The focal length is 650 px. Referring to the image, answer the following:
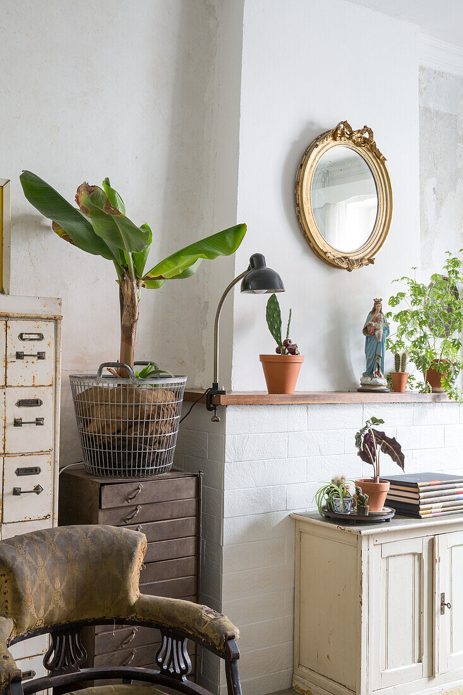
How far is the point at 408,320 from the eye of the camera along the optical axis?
3.14 metres

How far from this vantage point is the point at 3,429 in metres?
1.99

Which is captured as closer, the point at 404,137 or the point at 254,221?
the point at 254,221

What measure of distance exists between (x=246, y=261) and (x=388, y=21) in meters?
1.61

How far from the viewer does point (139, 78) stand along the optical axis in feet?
9.09

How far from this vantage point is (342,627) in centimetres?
245

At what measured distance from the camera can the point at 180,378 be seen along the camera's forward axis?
2.39m

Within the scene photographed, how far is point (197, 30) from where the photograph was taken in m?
2.94

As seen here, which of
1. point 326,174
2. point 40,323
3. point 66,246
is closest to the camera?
point 40,323

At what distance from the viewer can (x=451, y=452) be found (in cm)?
337

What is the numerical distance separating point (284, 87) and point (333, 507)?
6.14 feet

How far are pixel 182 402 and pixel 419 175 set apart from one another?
2.05 meters

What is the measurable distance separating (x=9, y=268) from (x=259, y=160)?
4.03ft

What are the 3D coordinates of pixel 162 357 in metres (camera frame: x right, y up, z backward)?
(-0.30, -0.04, -2.85)

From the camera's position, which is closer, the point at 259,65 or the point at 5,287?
the point at 5,287

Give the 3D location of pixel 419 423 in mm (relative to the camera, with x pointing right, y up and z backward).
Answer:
(942, -378, -3232)

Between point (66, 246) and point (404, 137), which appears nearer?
point (66, 246)

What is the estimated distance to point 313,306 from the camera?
306 centimetres

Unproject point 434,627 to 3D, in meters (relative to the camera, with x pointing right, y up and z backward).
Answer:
(0.81, -1.11, -2.57)

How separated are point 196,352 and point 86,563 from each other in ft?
4.76

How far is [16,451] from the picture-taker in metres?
2.01

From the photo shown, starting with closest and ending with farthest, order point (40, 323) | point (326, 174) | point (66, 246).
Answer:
point (40, 323), point (66, 246), point (326, 174)

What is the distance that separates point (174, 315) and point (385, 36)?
6.13ft
